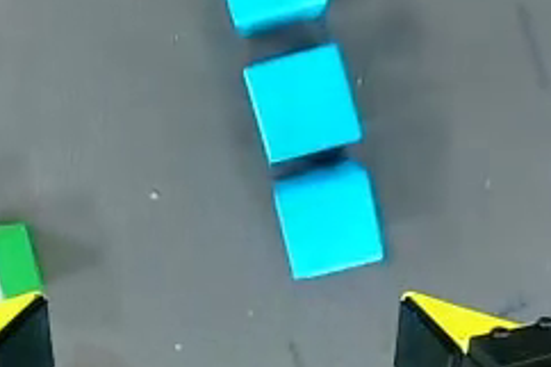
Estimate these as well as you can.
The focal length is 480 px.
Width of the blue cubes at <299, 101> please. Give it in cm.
3.0 centimeters
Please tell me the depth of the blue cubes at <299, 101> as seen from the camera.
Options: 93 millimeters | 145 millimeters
145 millimeters
